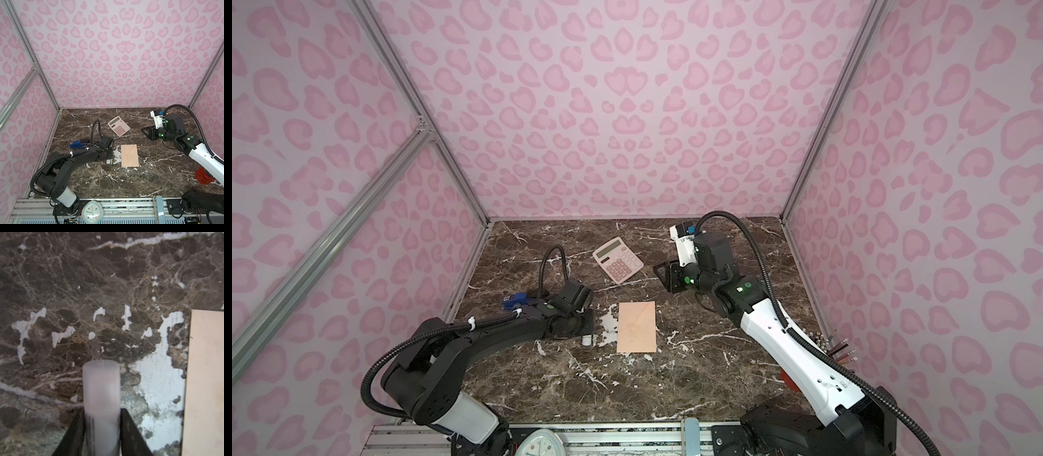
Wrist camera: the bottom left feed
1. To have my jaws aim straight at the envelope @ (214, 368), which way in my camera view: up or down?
up
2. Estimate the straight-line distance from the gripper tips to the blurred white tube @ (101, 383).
3 cm
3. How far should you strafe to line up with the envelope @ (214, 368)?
12 cm to the right
